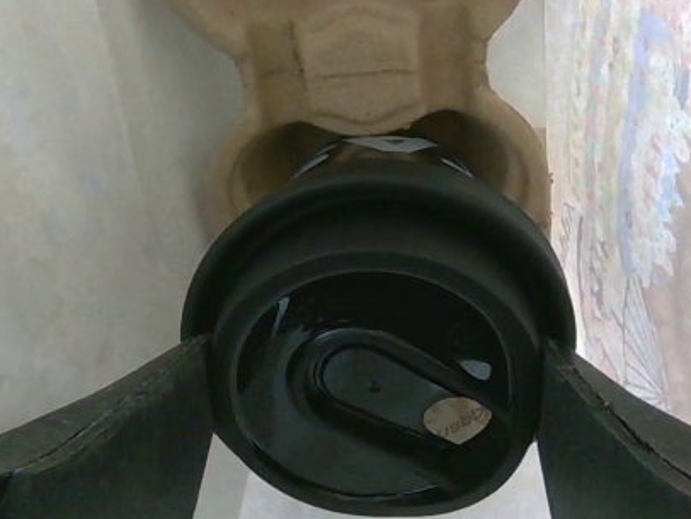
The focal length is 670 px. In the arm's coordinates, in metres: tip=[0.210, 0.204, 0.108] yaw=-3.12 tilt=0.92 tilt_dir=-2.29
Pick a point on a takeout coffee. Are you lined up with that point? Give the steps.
Takeout coffee: at (383, 353)
Going straight down, the gripper lands at: (372, 355)
Gap right in the picture ≈ -0.007 m
Gap up in the picture ≈ 0.006 m
Picture right, in the arm's axes = (cos(yaw), sin(yaw)) = (cos(-3.12), sin(-3.12)) = (-1.000, -0.022)
Picture up, in the arm's axes = (-sin(yaw), cos(yaw)) = (0.022, -1.000)
Move = gap right × picture right + gap up × picture up = -0.007 × (-1.000, -0.022) + 0.006 × (0.022, -1.000) = (0.007, -0.006) m
Target = tip + move = (0.210, 0.204) + (0.007, -0.006) = (0.217, 0.198) m
Length of the move = √(0.007² + (-0.006)²) = 0.009 m
Lined up (within 0.02 m)? 0.009 < 0.02, so yes
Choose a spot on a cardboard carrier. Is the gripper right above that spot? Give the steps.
Cardboard carrier: at (334, 21)
Going straight down, the gripper lands at: (372, 355)
Gap right in the picture ≈ 0.018 m, after correcting for the viewing angle (in raw pixels, the point is left of the landing spot)
Gap up in the picture ≈ 0.075 m
Picture right, in the arm's axes = (cos(yaw), sin(yaw)) = (cos(-3.12), sin(-3.12)) = (-1.000, -0.022)
Picture up, in the arm's axes = (-sin(yaw), cos(yaw)) = (0.022, -1.000)
Move = gap right × picture right + gap up × picture up = 0.018 × (-1.000, -0.022) + 0.075 × (0.022, -1.000) = (-0.016, -0.075) m
Target = tip + move = (0.210, 0.204) + (-0.016, -0.075) = (0.194, 0.129) m
Length of the move = √((-0.016)² + (-0.075)²) = 0.077 m
Lined up (within 0.02 m)? 0.077 ≥ 0.02, so no
